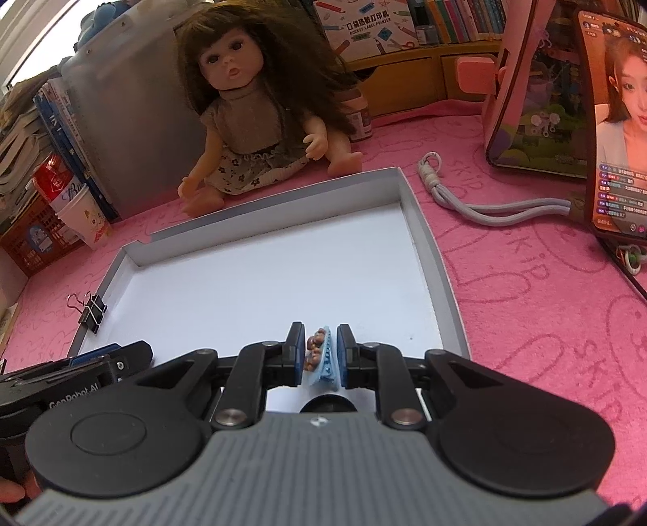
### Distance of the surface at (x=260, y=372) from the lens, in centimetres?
7.7 centimeters

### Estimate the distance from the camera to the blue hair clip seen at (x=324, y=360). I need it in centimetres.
15.8 centimeters

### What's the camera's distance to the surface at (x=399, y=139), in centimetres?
33.2 centimeters

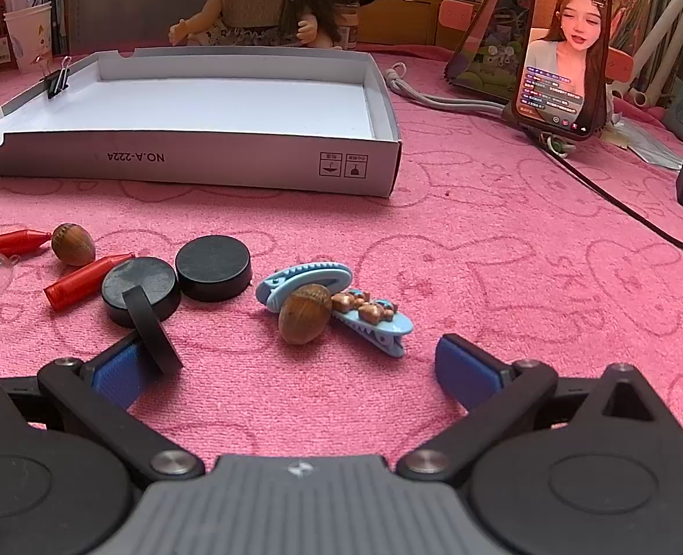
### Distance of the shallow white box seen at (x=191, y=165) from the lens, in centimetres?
23.4 centimeters

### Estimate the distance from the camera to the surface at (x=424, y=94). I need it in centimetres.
39.2 centimeters

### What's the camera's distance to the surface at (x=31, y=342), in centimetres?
14.8 centimeters

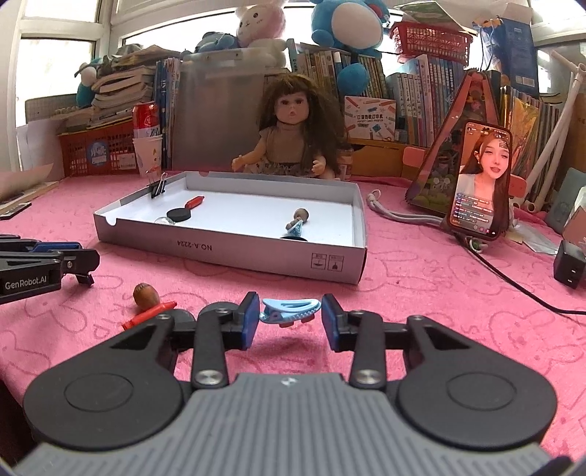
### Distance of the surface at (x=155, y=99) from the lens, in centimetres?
59.0 centimeters

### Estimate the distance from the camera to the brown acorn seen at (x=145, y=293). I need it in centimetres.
18.2 centimeters

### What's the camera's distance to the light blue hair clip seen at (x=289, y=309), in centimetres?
13.5 centimeters

